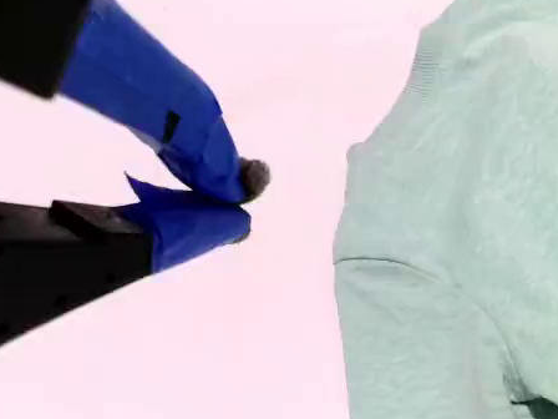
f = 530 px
Farther one, pixel (x=404, y=170) or pixel (x=444, y=292)?
1. pixel (x=404, y=170)
2. pixel (x=444, y=292)
Answer:
1
Farther one, pixel (x=524, y=322) or pixel (x=321, y=284)?
1. pixel (x=321, y=284)
2. pixel (x=524, y=322)
Answer:
1
Checking: how far is pixel (x=524, y=322) from pixel (x=321, y=284)?
1. 176 millimeters
2. 67 millimeters
3. 109 millimeters
4. 284 millimeters
Answer:
2
